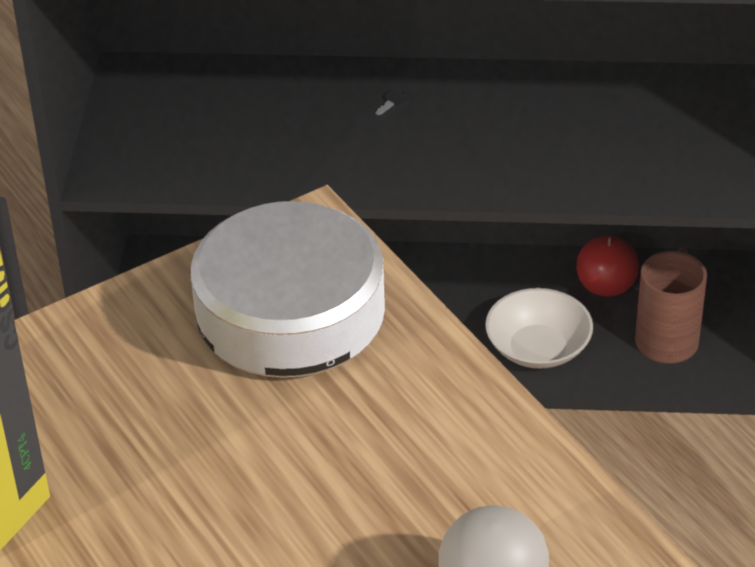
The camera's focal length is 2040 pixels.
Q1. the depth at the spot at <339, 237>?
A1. 0.91 m.

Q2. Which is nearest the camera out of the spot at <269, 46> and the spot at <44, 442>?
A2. The spot at <44, 442>.

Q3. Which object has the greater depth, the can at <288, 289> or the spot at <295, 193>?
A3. The spot at <295, 193>.

